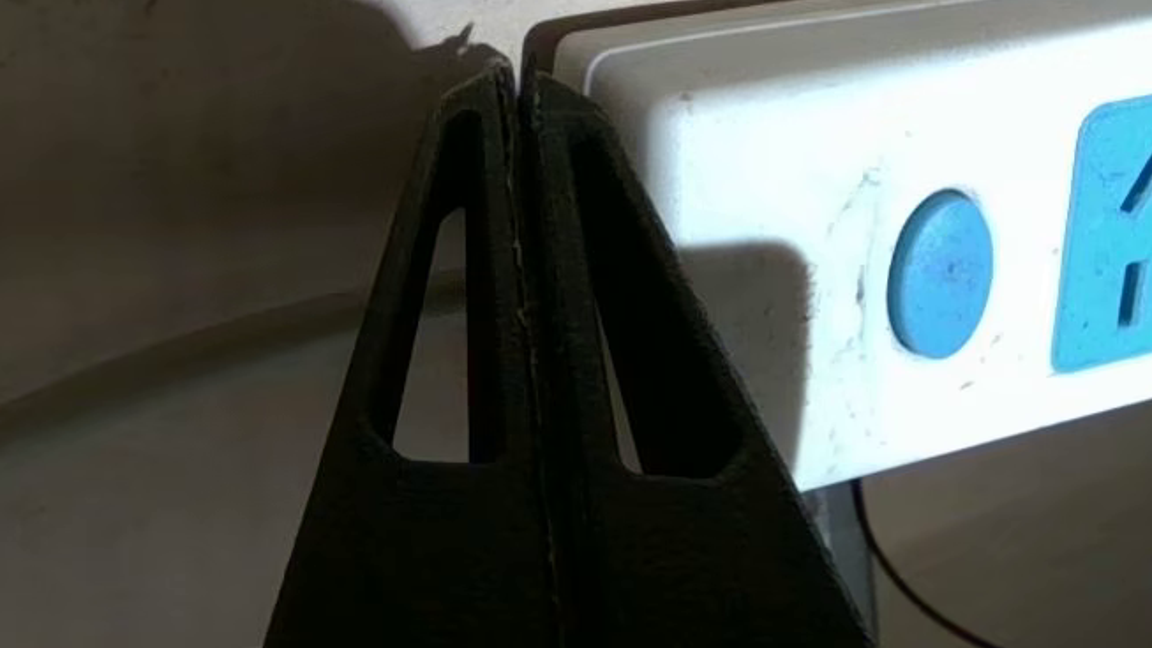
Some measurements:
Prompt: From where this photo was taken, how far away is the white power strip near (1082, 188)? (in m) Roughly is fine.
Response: 0.15 m

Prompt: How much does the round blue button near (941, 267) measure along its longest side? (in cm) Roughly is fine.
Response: 2 cm

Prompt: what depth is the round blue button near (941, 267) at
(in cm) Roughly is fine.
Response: 14 cm

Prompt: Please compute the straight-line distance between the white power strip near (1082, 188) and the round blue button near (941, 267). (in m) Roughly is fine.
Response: 0.02 m

